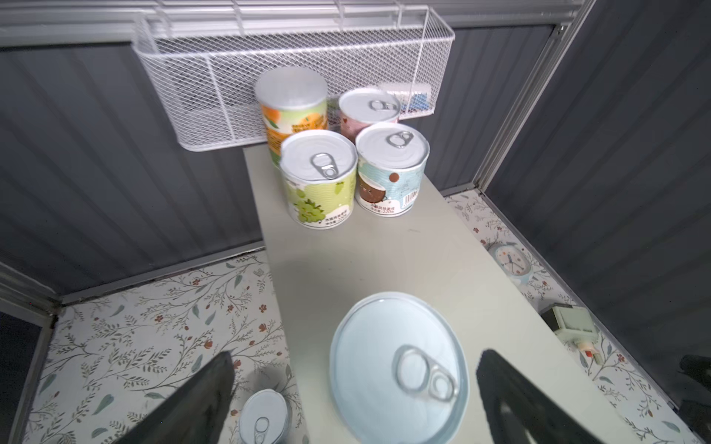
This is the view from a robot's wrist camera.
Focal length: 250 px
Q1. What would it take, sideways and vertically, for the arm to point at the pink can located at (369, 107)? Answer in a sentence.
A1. You point straight at the pink can located at (369, 107) after moving 20 millimeters right and 69 millimeters up.

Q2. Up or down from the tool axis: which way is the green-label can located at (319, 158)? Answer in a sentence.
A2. In the gripper frame, the vertical direction toward the green-label can located at (319, 158) is up.

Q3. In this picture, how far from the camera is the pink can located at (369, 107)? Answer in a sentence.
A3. The pink can located at (369, 107) has a depth from the camera of 298 millimeters.

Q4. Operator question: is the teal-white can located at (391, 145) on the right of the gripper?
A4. yep

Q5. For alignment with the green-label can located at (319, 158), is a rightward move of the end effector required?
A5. nope

